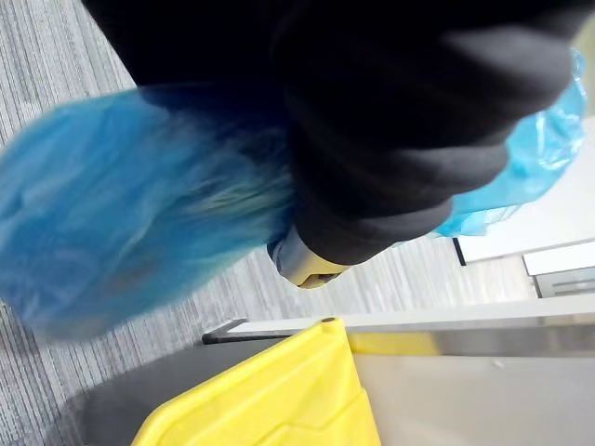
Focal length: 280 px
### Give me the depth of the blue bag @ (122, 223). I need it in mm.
approximately 98 mm

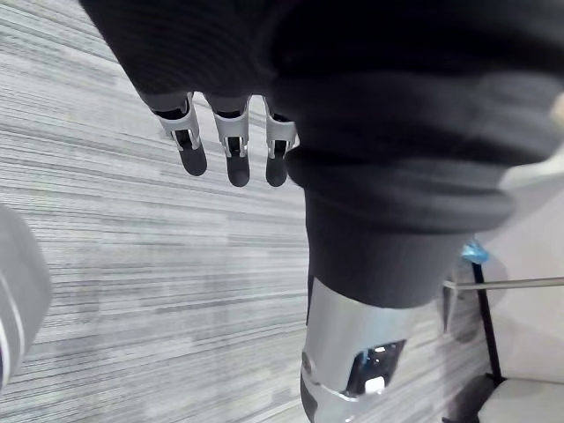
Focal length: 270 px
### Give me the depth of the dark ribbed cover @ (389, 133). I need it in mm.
approximately 49 mm

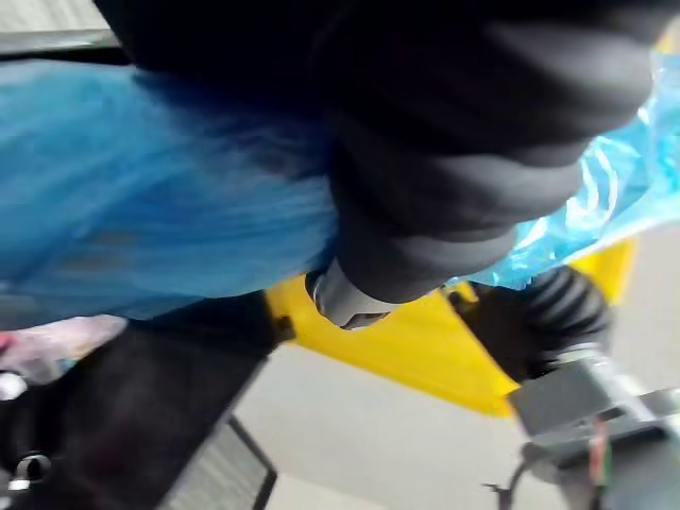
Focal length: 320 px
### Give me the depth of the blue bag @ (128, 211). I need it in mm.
approximately 84 mm

